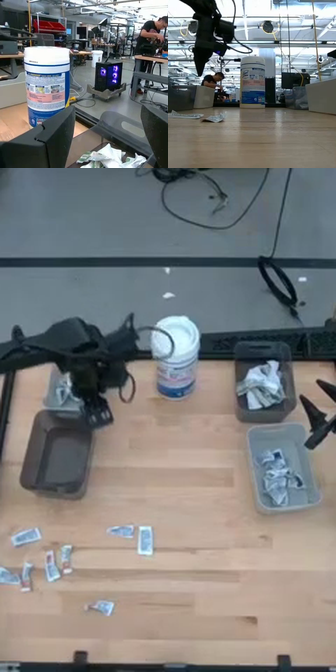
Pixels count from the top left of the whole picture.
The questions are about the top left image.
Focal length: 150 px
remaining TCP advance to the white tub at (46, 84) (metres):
0.23
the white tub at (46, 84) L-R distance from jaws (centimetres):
11 left
